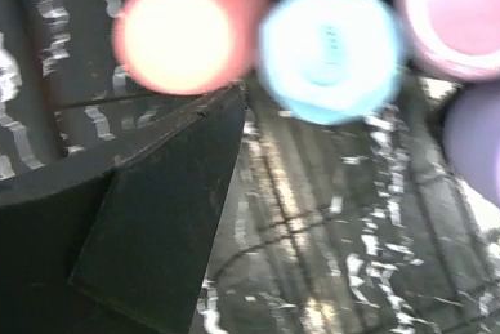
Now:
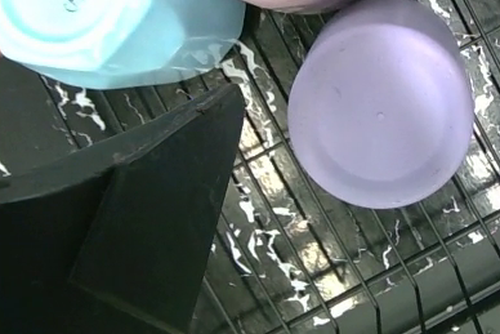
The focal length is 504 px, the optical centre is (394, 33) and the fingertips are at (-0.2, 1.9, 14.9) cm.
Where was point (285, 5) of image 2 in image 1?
[472, 77]
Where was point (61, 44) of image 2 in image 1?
[322, 87]
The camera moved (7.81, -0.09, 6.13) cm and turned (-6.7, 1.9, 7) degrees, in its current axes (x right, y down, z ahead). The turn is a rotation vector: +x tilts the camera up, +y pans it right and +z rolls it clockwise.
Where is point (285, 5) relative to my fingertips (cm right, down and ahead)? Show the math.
Match in image 1: (472, 77)
Lens distortion: small
Without the rotation = (472, 77) rotated by (6.7, -1.9, -7) degrees = (456, 9)
Disparity in x = 456 - 285 = 171 px
Pixels from centre = 456 - 394 = 62 px
Depth = (focal length * move right - pixels from centre * move ahead) / disparity = (504 * 7.81 - 62 * 6.13) / 171 = (3936.24 - 380.06) / 171 = 3556.18 / 171 = 20.8 cm
Right of the camera = (x - centre x) * depth / focal length = (285 - 394) * 20.8 / 504 = -4.5 cm
Down from the camera = (y - centre y) * depth / focal length = (5 - 33) * 20.8 / 504 = -1.2 cm
From the fingertips = (right, down, depth) - fingertips = (-4.5, -1.2, 20.8) - (-0.2, 1.9, 14.9) = (-4.3, -3.1, 5.9) cm
Between the fingers? no
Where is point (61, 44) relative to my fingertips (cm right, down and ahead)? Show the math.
Match in image 1: (322, 87)
Lens distortion: small
Without the rotation = (322, 87) rotated by (6.7, -1.9, -7) degrees = (309, 37)
Disparity in x = 309 - 61 = 248 px
Pixels from centre = 309 - 394 = -85 px
Depth = (focal length * move right - pixels from centre * move ahead) / disparity = (504 * 7.81 - (-85) * 6.13) / 248 = (3936.24 - (-521.05)) / 248 = 4457.29 / 248 = 18.0 cm
Right of the camera ~ -12.1 cm
Down from the camera ~ 0.4 cm
From the fingertips = (right, down, depth) - fingertips = (-12.1, 0.4, 18.0) - (-0.2, 1.9, 14.9) = (-11.9, -1.5, 3.1) cm
Between the fingers? no
